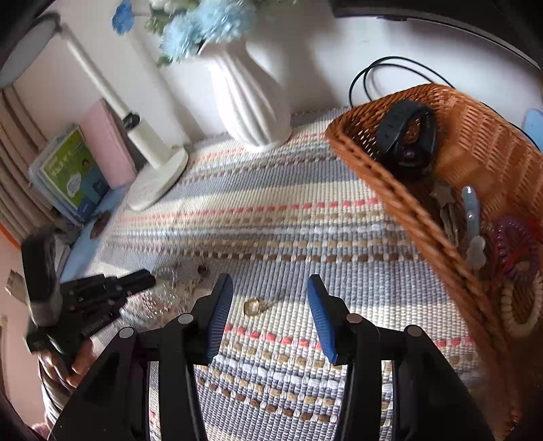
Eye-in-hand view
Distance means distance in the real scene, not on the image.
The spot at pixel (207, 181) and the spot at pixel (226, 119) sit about 9.5 centimetres from each other.
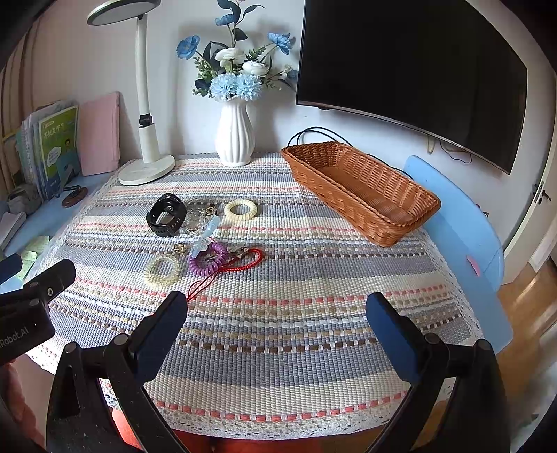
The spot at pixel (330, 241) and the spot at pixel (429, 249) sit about 18.7 centimetres from each other.
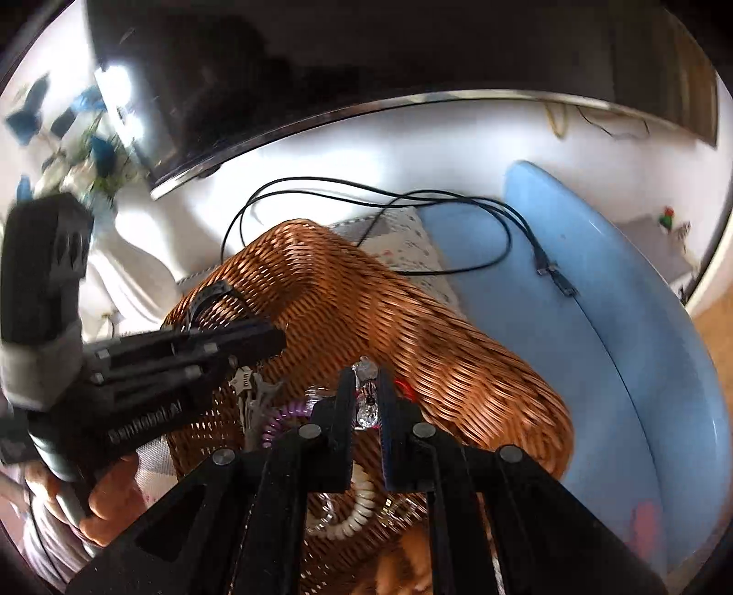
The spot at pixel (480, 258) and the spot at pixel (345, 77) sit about 21.0 centimetres from each other.
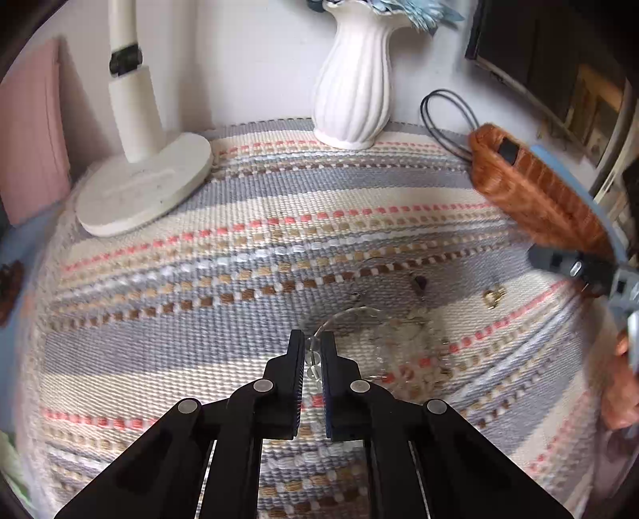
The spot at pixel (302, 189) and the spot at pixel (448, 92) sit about 35.5 centimetres from each other.
